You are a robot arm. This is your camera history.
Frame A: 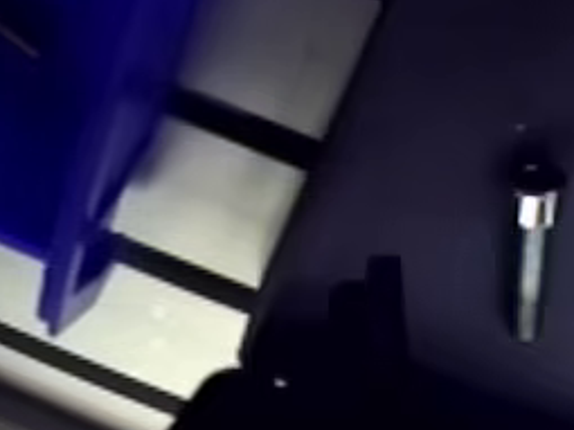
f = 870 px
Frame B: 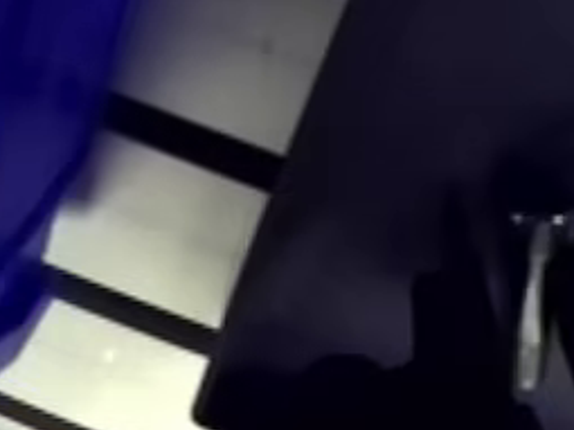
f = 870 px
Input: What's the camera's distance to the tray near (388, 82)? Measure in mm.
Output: 166
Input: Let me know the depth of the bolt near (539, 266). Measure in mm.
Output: 165
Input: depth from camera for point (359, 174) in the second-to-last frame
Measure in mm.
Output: 216
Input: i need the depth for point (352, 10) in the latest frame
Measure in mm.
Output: 136
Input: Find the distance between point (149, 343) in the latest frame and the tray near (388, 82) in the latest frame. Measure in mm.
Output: 93
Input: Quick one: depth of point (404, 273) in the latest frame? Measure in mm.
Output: 186
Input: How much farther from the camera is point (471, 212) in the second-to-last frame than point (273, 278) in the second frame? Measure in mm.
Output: 33
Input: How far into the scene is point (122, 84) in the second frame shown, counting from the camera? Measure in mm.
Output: 183
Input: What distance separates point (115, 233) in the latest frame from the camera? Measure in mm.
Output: 201
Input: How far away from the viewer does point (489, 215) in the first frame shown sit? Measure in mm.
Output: 217
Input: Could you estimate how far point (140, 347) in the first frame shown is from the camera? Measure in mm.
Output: 263
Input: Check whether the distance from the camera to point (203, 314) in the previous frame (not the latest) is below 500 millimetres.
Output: yes
